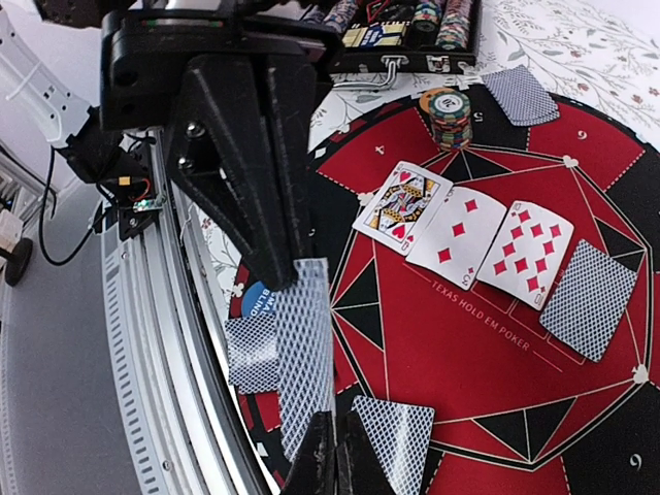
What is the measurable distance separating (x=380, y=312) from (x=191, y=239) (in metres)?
0.240

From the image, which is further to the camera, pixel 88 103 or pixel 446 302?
pixel 88 103

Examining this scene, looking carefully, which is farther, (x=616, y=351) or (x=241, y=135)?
(x=616, y=351)

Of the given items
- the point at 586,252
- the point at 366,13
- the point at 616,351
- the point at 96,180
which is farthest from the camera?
the point at 366,13

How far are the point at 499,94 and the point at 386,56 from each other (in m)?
0.146

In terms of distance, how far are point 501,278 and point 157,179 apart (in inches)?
17.94

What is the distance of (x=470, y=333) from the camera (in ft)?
0.809

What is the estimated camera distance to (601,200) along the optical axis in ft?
0.827

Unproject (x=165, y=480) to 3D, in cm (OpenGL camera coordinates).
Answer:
(-16.0, -22.6, -26.1)

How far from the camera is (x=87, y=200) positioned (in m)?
0.533

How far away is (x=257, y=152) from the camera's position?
106 mm

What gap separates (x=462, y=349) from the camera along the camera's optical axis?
24.4cm

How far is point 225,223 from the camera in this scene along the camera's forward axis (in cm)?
12.8

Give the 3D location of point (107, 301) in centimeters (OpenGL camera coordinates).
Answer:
(-29.3, -7.3, -39.2)

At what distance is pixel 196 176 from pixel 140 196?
1.236 feet

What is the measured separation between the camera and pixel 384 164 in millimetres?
345

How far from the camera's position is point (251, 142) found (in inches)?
4.13

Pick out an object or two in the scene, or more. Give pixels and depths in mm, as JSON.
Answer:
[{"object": "grey-blue-backed card", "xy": [304, 351], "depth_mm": 109}, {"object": "round poker board", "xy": [454, 361], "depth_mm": 242}]
